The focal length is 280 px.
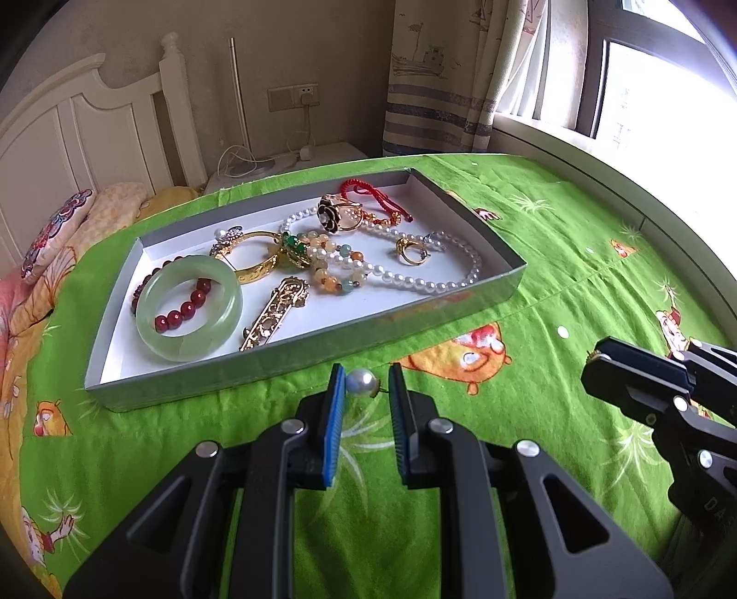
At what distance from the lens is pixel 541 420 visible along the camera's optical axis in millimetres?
123

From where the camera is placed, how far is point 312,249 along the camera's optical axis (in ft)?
0.65

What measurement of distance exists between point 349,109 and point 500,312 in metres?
0.99

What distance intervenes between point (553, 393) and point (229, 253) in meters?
0.26

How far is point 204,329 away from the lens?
0.14 metres

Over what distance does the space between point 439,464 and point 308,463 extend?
1.44 inches

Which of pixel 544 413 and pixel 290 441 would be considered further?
pixel 544 413

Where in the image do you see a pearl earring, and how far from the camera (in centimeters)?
[362, 383], 12.6 centimeters

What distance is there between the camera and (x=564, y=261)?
0.692 ft

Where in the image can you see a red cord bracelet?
(369, 196)

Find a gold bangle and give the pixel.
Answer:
[258, 258]

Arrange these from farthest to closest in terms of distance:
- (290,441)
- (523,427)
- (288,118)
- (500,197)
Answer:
(288,118) → (500,197) → (523,427) → (290,441)

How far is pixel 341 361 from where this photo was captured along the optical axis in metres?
0.15

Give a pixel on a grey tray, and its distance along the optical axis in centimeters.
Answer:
[323, 355], 14.5 centimeters

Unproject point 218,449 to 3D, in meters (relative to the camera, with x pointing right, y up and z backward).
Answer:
(-0.043, -0.042, -0.066)

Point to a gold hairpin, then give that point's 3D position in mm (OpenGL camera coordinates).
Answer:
[277, 314], at (-56, -6, -169)

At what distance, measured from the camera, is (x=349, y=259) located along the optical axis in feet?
0.63

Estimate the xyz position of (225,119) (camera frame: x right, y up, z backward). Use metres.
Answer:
(-0.474, 0.614, -0.712)

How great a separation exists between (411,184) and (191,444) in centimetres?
28.6

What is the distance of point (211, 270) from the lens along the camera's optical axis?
0.572 feet

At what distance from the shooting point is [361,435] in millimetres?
125

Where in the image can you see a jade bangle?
(189,309)

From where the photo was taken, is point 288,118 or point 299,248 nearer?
point 299,248
